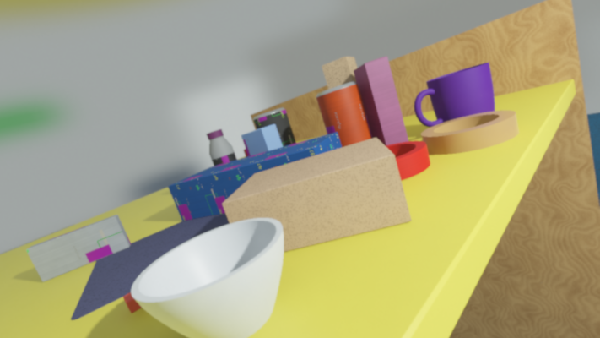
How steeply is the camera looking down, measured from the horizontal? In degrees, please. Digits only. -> 10
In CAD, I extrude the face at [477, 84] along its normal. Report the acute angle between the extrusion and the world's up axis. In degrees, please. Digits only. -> 89
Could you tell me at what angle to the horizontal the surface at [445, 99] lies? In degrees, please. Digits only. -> 88
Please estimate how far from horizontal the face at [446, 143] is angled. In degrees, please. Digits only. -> 90
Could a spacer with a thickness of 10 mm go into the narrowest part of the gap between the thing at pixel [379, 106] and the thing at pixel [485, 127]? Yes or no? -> Yes.
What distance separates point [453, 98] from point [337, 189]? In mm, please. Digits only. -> 320
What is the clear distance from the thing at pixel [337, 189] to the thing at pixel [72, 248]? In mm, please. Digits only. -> 223
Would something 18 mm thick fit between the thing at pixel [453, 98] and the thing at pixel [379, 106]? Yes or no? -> Yes.
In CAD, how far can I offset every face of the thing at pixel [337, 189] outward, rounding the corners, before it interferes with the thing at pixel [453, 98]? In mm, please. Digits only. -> 192
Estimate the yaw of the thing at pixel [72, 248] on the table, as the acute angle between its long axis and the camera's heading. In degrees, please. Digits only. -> 71
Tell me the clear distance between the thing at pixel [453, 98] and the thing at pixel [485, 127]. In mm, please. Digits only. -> 9
